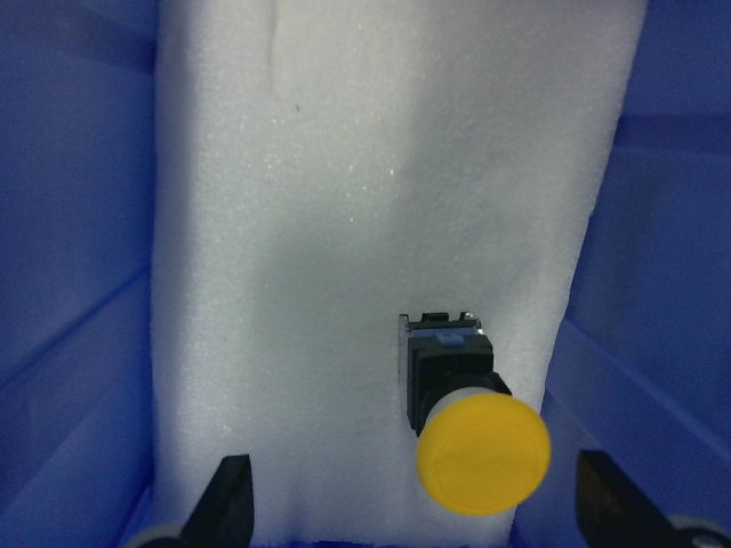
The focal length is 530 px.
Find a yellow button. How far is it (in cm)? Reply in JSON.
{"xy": [483, 451], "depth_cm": 14.5}
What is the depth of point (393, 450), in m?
0.232
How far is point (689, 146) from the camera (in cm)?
16.4
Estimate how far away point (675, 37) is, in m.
0.175
